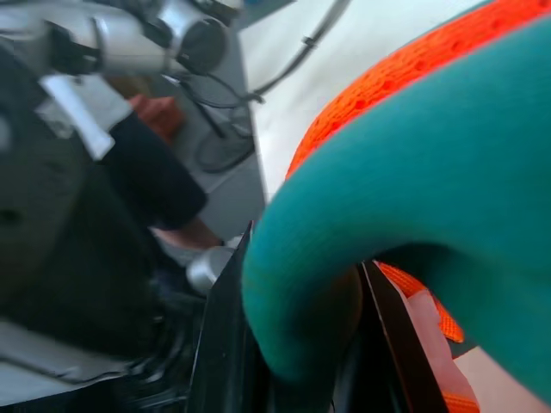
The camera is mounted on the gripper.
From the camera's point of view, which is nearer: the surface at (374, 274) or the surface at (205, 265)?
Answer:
the surface at (374, 274)
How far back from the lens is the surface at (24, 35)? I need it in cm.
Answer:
approximately 26.3cm
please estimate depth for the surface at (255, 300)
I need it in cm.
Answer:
approximately 5.4cm
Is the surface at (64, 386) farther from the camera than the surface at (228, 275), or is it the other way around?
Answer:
the surface at (64, 386)
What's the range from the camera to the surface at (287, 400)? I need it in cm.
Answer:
approximately 6.0cm
